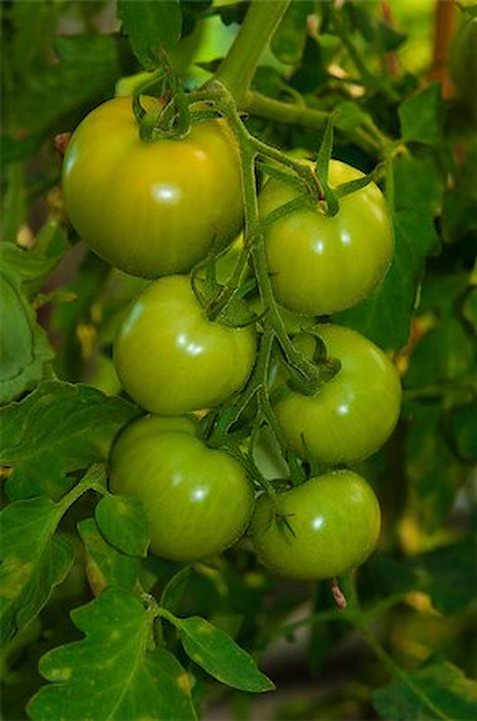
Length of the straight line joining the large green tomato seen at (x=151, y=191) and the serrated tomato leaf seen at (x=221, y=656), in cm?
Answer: 17.6cm.
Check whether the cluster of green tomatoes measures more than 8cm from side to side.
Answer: Yes.
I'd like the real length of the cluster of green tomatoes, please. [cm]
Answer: 19.0cm.
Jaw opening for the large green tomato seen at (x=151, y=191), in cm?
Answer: 6.8cm.
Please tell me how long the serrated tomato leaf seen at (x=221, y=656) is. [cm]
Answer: 4.4cm.
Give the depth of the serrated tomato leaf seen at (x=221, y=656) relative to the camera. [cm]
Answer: 66.8cm.
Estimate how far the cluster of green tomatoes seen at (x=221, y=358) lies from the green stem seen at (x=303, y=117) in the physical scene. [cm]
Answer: 19.7cm.
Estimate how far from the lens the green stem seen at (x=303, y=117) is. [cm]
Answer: 81.1cm.
